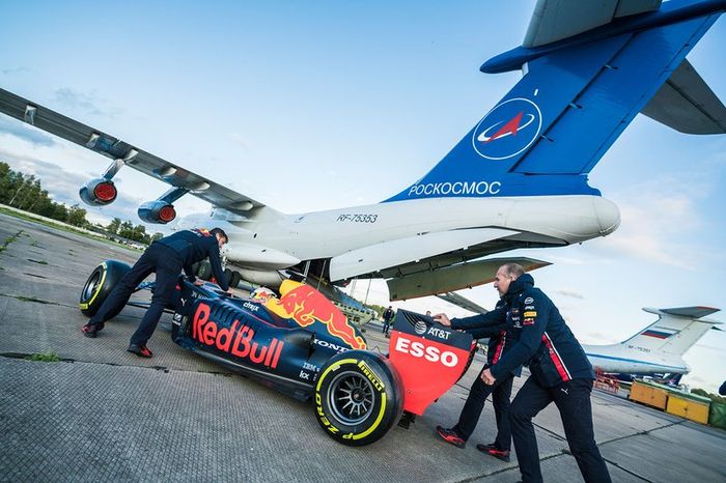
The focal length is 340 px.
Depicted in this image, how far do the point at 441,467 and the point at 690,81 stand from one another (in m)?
8.10

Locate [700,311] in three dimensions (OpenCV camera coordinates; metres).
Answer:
(18.69, 3.88, 18.92)

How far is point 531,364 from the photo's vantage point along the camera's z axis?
286cm

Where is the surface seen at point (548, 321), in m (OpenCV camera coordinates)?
(1.53, 0.67, 2.83)

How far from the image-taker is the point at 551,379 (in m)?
2.67

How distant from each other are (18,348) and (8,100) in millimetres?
11316

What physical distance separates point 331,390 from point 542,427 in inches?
166

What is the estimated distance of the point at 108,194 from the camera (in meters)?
10.6

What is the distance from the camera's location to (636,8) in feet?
18.9

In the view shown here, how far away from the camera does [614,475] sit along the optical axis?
3568 mm

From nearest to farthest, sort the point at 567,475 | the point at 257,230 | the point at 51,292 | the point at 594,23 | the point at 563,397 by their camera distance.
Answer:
the point at 563,397 < the point at 567,475 < the point at 51,292 < the point at 594,23 < the point at 257,230

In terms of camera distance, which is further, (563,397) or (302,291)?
(302,291)

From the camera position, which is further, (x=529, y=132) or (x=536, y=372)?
(x=529, y=132)

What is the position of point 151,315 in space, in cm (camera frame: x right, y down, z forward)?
(-200, 70, 324)

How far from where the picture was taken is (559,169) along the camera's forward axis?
6.36 meters

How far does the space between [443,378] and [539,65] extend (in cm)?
705

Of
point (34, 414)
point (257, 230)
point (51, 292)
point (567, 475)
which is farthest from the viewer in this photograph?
point (257, 230)

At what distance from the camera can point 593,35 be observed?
6367 mm

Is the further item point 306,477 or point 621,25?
point 621,25

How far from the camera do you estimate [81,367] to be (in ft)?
8.34

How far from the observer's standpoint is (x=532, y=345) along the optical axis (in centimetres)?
267

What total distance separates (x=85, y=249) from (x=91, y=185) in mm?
4407

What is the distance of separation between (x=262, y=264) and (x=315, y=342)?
29.3 feet
